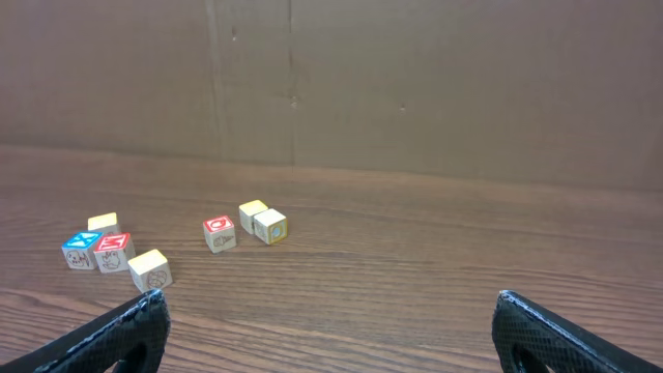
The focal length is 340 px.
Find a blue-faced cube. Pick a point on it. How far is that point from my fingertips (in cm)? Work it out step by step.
Where the fingertips would meet: pixel (327, 308), depth ≈ 9.5 cm
Blue-faced cube: pixel (79, 248), depth ≈ 36.3 cm
Forward = object depth - fingertip depth = 36.3 - 9.5 = 26.8 cm
Right of the fingertips ≈ -27.1 cm
Down from the fingertips ≈ 3.4 cm
Total distance = √(forward² + right² + down²) = √(26.8² + (-27.1)² + 3.4²) = 38.3 cm
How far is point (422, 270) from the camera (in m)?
0.38
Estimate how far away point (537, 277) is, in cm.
37.3
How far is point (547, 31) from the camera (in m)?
0.50
